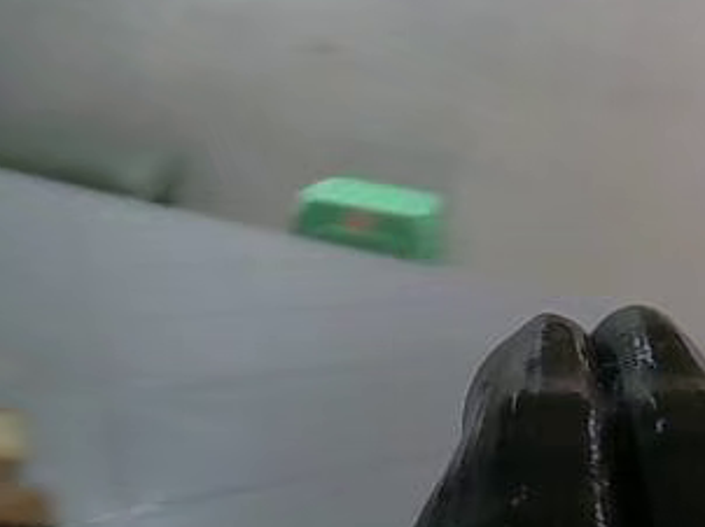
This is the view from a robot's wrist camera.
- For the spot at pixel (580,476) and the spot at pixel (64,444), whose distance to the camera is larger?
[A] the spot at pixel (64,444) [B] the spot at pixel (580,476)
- [A] the spot at pixel (64,444)
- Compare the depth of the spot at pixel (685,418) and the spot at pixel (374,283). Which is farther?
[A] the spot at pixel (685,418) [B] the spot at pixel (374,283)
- [B] the spot at pixel (374,283)
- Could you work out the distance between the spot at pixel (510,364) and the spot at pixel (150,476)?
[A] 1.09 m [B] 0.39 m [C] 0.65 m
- [B] 0.39 m
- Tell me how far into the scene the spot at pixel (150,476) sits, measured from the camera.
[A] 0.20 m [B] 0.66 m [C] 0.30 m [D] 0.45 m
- [D] 0.45 m
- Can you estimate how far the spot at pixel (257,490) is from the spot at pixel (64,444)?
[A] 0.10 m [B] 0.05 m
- [A] 0.10 m
